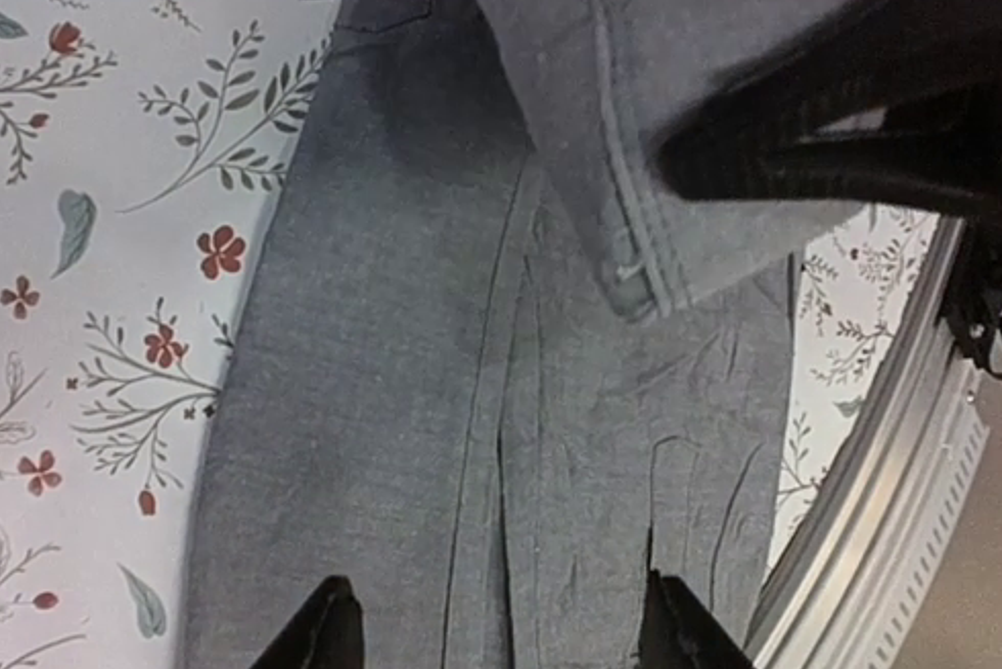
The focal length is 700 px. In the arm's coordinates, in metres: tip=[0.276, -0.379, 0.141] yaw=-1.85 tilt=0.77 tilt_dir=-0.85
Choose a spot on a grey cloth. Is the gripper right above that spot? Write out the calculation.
Grey cloth: pixel (454, 432)
Spot straight below the gripper: (308, 479)
Gap right in the picture ≈ 0.051 m
Gap up in the picture ≈ 0.016 m
Picture right, in the arm's axes = (cos(yaw), sin(yaw)) = (cos(-1.85), sin(-1.85)) = (-0.276, -0.961)
Picture up, in the arm's axes = (-sin(yaw), cos(yaw)) = (0.961, -0.276)
Move = gap right × picture right + gap up × picture up = 0.051 × (-0.276, -0.961) + 0.016 × (0.961, -0.276) = (0.001, -0.053) m
New position = tip + move = (0.276, -0.379) + (0.001, -0.053) = (0.277, -0.432) m
Length of the move = √(0.001² + (-0.053)²) = 0.053 m
Lined up (within 0.02 m)? 0.053 ≥ 0.02, so no
